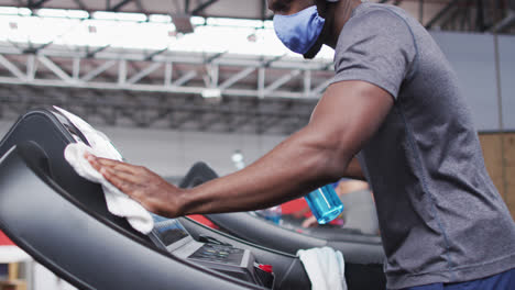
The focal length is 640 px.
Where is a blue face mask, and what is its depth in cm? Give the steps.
Pixel: (299, 29)
Edge pixels: (277, 36), (325, 20)
Apparent size = sqrt((325 - 277)^2 + (36 - 20)^2) = 51 px
Physical size ≈ 9.6 cm
Distance = focal length * physical size / apparent size = 640 * 9.6 / 51 = 120.5 cm
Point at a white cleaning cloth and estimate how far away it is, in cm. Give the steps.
Pixel: (95, 176)
Edge pixels: (58, 108), (144, 233)
Apparent size = sqrt((144 - 58)^2 + (233 - 108)^2) = 152 px
Physical size ≈ 24.5 cm
Distance = focal length * physical size / apparent size = 640 * 24.5 / 152 = 103.2 cm
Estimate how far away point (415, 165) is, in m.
1.085
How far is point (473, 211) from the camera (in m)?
1.075
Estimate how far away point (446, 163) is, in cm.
108.0
